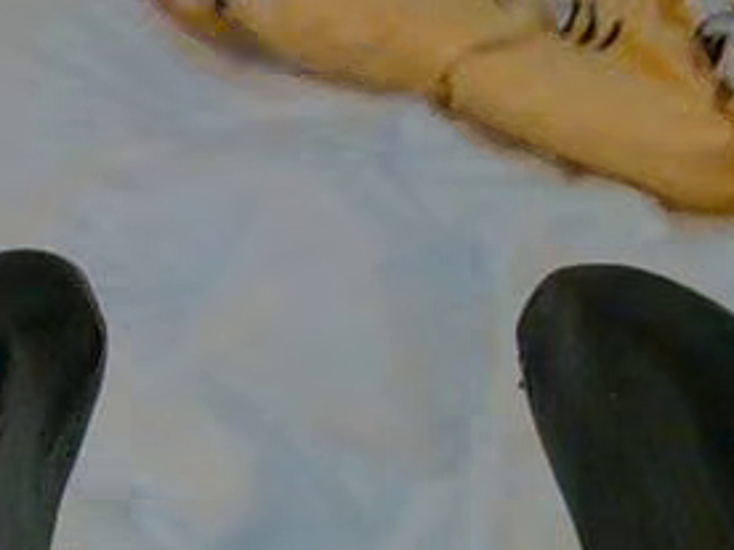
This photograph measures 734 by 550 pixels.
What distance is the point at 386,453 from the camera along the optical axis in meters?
0.37

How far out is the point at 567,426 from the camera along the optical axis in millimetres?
103

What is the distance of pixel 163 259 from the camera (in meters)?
0.41

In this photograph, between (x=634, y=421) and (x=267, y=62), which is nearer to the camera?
(x=634, y=421)

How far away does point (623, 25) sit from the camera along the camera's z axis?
2.086 feet

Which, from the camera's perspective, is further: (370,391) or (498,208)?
(498,208)

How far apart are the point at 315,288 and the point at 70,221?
0.10 metres

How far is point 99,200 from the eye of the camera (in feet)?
1.43

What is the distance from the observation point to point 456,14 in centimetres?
59.4

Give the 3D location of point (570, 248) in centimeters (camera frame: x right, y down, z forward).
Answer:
(8.7, -1.2, 49.3)

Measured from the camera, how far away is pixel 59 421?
0.295ft

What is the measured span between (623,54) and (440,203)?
187 millimetres

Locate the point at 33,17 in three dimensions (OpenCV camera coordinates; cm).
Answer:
(-18.0, -13.9, 56.2)

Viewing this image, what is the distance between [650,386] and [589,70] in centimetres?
52.0

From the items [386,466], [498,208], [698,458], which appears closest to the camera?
[698,458]

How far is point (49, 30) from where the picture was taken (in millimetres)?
554

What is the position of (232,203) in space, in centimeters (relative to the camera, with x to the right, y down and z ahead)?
(-5.7, -3.0, 45.5)

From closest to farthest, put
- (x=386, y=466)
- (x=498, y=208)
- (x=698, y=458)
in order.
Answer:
(x=698, y=458)
(x=386, y=466)
(x=498, y=208)

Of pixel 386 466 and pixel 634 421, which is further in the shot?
pixel 386 466

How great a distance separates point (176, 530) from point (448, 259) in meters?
0.19

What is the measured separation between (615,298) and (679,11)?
0.58 metres

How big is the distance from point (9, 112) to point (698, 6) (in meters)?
0.39

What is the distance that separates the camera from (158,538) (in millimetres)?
311
